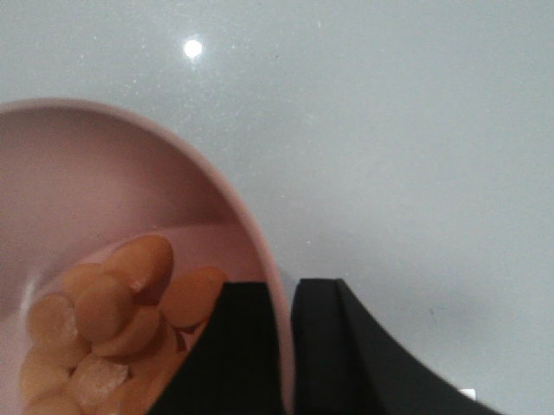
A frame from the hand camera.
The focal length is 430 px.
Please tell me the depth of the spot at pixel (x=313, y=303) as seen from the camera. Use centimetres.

10 centimetres.

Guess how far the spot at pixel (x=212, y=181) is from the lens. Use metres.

0.15 metres.

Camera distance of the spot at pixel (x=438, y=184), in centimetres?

16 centimetres.

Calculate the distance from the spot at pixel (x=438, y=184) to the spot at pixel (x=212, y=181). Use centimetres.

8 centimetres.

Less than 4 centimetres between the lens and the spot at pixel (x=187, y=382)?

No.

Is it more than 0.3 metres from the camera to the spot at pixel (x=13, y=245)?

No.

